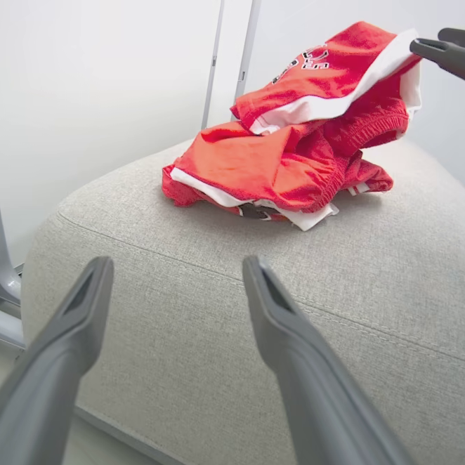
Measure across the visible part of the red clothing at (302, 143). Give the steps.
Real span ~ 24.7 cm
Endpoints: (188, 206), (419, 80)
Span in pixels = sqrt((419 - 188)**2 + (206 - 80)**2) = 263 px
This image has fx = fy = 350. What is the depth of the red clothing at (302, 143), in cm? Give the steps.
Distance from the camera = focal length * real span / span in pixels = 350 * 24.7 / 263 = 32.9 cm
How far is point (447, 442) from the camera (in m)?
0.22
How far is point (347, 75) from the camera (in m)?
0.31
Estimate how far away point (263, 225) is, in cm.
31.8
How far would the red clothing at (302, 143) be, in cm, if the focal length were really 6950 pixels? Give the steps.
Distance from the camera = focal length * real span / span in pixels = 6950 * 24.7 / 263 = 652.7 cm
